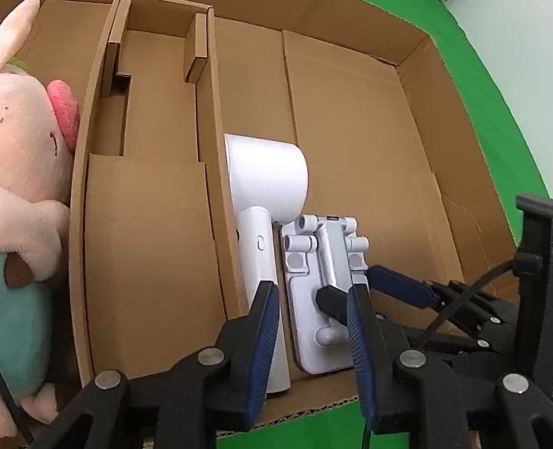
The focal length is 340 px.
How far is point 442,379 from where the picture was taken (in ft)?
0.222

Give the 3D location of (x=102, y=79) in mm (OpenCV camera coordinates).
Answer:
(-115, -90, 186)

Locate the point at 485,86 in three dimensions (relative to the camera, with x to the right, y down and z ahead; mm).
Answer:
(436, -290, 582)

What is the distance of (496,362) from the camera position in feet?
0.407

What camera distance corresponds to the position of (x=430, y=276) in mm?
286

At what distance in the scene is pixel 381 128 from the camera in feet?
1.091

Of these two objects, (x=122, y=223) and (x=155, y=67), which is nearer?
(x=122, y=223)

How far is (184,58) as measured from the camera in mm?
221

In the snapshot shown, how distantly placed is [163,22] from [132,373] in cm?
22.8

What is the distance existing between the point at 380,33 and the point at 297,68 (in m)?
0.122

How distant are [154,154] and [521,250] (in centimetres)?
19.7

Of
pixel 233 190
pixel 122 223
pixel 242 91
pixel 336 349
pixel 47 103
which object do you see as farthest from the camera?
pixel 242 91

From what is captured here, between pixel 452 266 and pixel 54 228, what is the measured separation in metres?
0.322

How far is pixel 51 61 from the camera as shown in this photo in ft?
0.683

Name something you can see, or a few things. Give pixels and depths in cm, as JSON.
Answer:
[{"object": "white folding stand", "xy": [320, 262], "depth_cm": 22.5}, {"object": "white hair dryer", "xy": [265, 172], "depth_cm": 19.3}, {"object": "cardboard box", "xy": [357, 128], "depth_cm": 31.7}, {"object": "cardboard divider insert", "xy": [150, 250], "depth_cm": 15.8}]

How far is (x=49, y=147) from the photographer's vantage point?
125 millimetres

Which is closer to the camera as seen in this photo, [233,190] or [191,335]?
[191,335]

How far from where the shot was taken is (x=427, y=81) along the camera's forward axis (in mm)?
348
